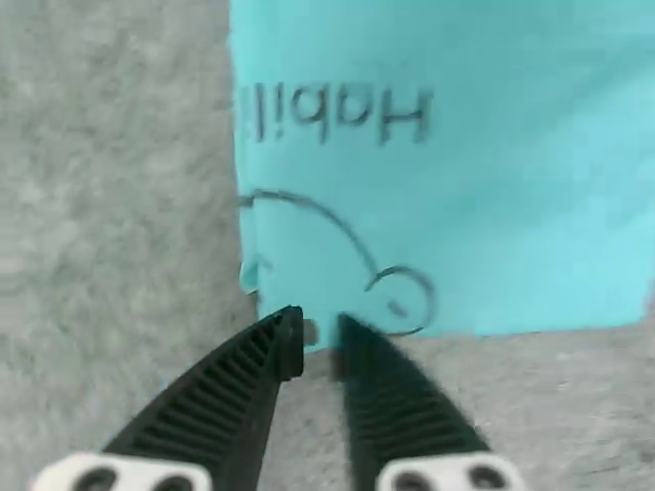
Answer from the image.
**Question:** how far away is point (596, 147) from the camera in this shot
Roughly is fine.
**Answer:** It's 0.18 metres away.

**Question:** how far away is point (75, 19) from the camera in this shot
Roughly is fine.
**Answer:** It's 0.16 metres away.

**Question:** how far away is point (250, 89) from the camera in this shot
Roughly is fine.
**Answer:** It's 0.17 metres away.

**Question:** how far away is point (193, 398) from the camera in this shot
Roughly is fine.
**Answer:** It's 0.09 metres away.

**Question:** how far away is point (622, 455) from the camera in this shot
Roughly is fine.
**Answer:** It's 0.22 metres away.

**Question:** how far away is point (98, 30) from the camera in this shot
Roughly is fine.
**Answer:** It's 0.16 metres away.

